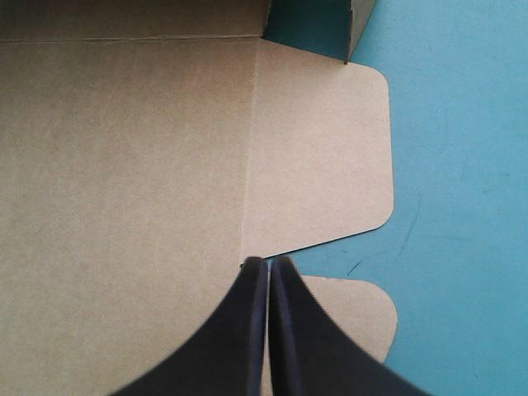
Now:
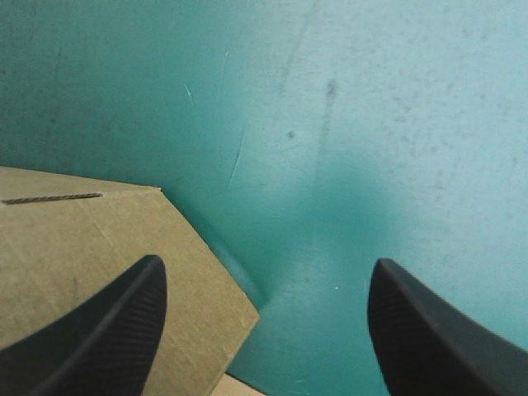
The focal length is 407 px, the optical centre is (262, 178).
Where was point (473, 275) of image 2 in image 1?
[522, 36]
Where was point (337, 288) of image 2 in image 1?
[410, 48]
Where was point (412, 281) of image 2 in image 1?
on the gripper
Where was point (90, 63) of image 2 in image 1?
out of view
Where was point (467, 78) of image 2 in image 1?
out of view
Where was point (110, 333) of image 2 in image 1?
on the gripper
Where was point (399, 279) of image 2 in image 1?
on the gripper
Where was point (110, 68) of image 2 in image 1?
out of view
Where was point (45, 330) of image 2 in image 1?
on the gripper
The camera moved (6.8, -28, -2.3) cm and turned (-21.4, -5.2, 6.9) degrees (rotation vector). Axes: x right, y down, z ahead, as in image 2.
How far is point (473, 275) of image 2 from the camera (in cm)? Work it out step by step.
Same point in image 1: (522, 36)
Lens distortion: small
Without the rotation = (522, 36) rotated by (21.4, 5.2, -6.9) degrees = (624, -242)
Parallax in y = -242 - 275 = -517 px
Pixels from centre = -242 - 178 = -420 px
Depth = (focal length * move down - pixels from centre * move ahead) / parallax = (407 * (-28) - (-420) * (-2.3)) / (-517) = (-11396 - 966) / (-517) = -12362 / (-517) = 23.9 cm
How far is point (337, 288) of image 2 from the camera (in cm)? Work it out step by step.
Same point in image 1: (410, 48)
Lens distortion: small
Without the rotation = (410, 48) rotated by (21.4, 5.2, -6.9) degrees = (464, -191)
Parallax in y = -191 - 288 = -479 px
Pixels from centre = -191 - 178 = -369 px
Depth = (focal length * move down - pixels from centre * move ahead) / parallax = (407 * (-28) - (-369) * (-2.3)) / (-479) = (-11396 - 848.7) / (-479) = -12244.7 / (-479) = 25.6 cm
